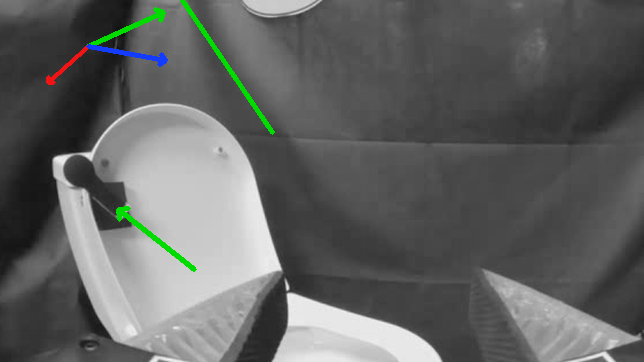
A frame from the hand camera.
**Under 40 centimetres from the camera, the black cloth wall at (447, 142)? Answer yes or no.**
No

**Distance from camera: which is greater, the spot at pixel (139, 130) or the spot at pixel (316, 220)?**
The spot at pixel (316, 220)

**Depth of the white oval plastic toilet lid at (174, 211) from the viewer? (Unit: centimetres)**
58.8 centimetres

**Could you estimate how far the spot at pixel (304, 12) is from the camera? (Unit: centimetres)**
77.8 centimetres

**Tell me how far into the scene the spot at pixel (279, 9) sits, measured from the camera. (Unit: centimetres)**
79.1 centimetres

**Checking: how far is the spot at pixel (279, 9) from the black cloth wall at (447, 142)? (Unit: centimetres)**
52.5 centimetres

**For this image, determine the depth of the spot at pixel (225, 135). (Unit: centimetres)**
66.3 centimetres

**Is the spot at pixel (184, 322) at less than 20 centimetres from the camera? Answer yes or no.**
Yes

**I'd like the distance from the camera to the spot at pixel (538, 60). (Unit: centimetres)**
65.4 centimetres

